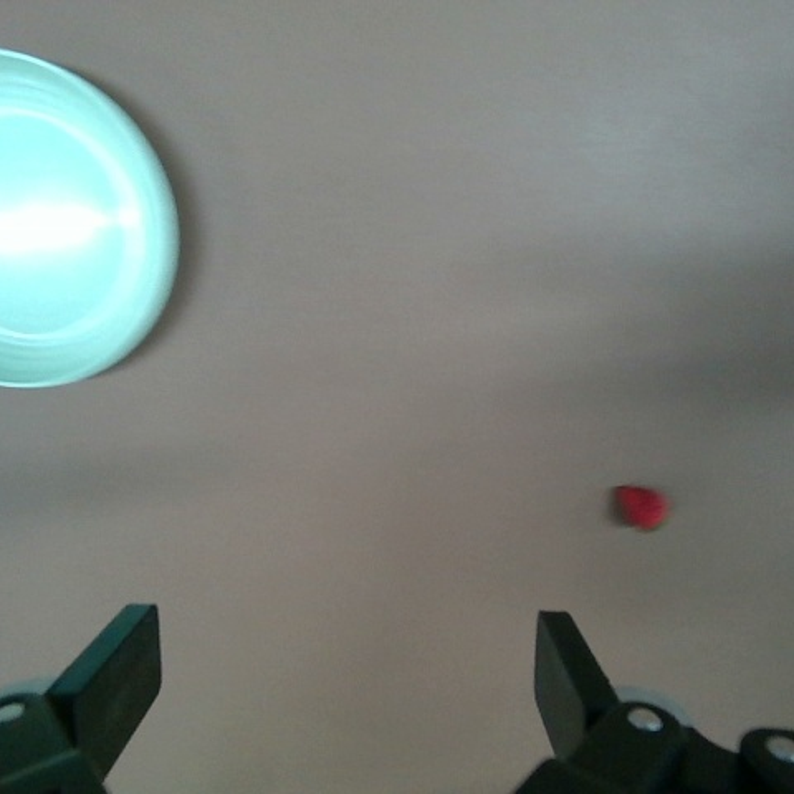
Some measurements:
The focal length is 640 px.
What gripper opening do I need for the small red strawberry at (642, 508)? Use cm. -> I'd estimate 3.6 cm.
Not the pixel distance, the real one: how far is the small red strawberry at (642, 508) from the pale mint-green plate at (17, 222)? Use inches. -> Roughly 18.6 in in a straight line.
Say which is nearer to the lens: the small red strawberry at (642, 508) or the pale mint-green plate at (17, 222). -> That would be the pale mint-green plate.
